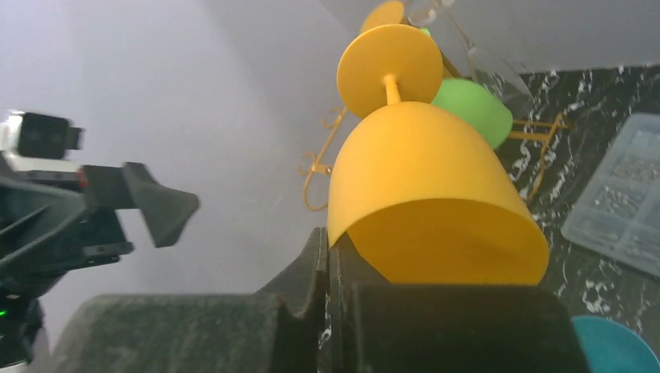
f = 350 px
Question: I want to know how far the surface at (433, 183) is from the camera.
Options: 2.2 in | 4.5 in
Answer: 4.5 in

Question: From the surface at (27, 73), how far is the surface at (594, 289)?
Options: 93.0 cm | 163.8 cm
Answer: 93.0 cm

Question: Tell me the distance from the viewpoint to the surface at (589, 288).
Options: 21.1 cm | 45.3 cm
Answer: 45.3 cm

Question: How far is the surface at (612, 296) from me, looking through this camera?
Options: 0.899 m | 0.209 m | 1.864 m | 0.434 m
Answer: 0.434 m

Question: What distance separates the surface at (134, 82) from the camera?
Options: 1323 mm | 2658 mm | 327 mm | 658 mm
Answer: 658 mm

